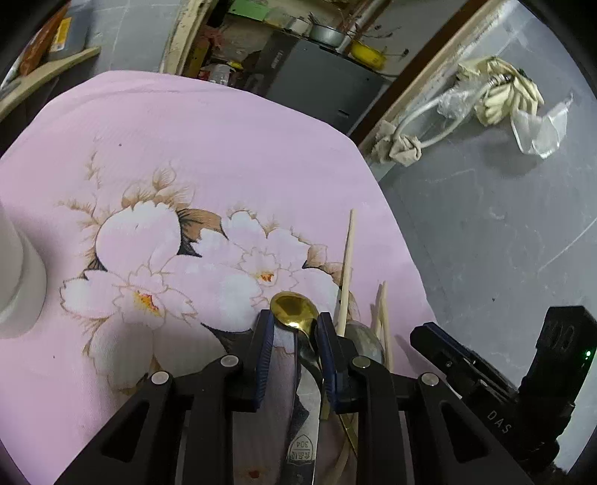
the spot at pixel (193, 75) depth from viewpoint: 0.951 metres
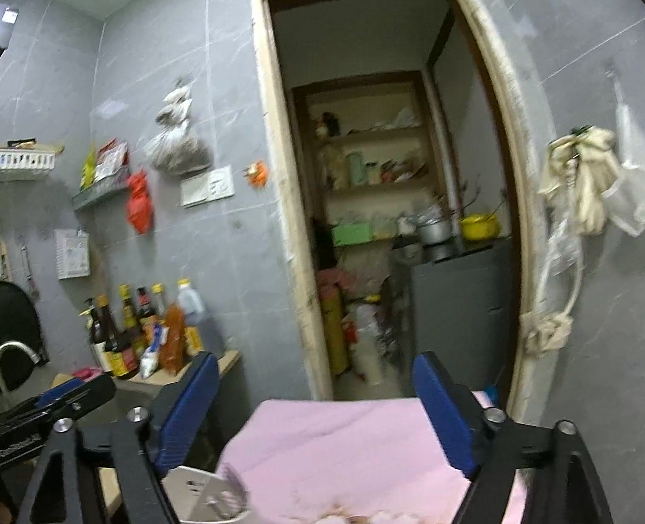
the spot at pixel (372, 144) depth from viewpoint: 1.994 metres
